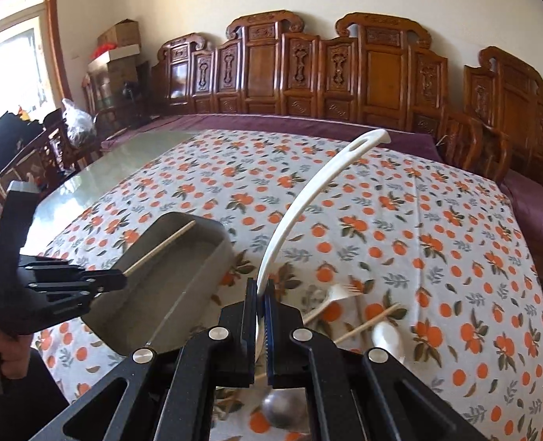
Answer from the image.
(1) How much distance separates the camera from pixel column 273, row 44?
Solution: 114.5 cm
(2) What distance is pixel column 214, row 321 from the camera at?
Solution: 25.9 cm
(3) the camera and pixel column 57, row 227 less than 30 cm apart? True or false?
Solution: false
(4) Along the viewing direction, how far away is pixel column 444, row 244?
Solution: 32.1 cm
